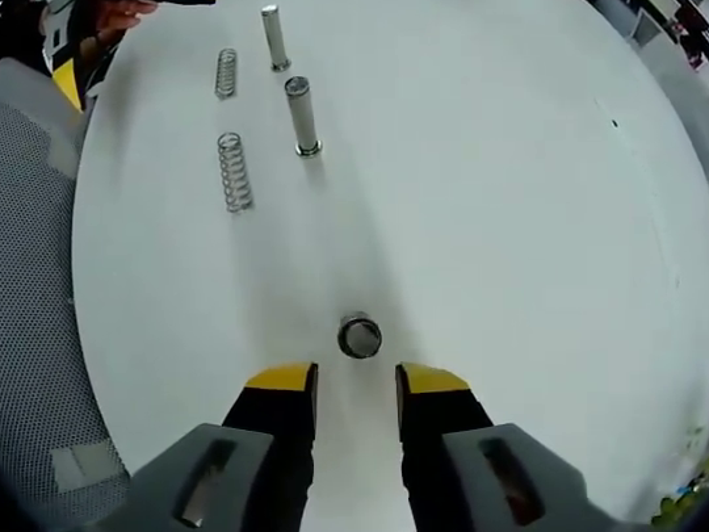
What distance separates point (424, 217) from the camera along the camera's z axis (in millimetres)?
164

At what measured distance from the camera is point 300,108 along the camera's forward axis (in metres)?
0.119

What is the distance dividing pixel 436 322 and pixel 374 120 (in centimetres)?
14.2

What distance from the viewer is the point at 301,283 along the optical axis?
0.150 m

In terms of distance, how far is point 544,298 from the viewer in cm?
15.8

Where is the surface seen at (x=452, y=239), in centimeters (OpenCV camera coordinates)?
(6.0, -1.6, 16.2)

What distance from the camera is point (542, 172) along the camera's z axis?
0.602ft

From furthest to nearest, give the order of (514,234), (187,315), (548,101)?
(548,101)
(514,234)
(187,315)

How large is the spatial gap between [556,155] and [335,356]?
24.9 cm

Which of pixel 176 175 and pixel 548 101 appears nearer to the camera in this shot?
pixel 176 175

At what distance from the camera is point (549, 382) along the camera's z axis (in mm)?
145

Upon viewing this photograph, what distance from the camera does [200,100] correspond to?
177 millimetres

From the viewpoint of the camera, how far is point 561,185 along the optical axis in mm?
183

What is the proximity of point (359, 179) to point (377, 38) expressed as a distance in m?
0.176

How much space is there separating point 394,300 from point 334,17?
299 millimetres

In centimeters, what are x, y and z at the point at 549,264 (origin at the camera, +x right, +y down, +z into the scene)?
(14.0, 0.0, 16.5)

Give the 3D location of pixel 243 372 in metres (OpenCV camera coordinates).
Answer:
(-0.060, 0.059, 0.136)

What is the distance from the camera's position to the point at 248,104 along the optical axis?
177 mm

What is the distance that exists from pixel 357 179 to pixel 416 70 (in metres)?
0.134

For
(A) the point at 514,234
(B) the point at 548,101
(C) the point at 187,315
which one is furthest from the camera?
(B) the point at 548,101

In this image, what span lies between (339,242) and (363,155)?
0.062m

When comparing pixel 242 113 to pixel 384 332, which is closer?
pixel 384 332

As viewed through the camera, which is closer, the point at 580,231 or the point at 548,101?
the point at 580,231
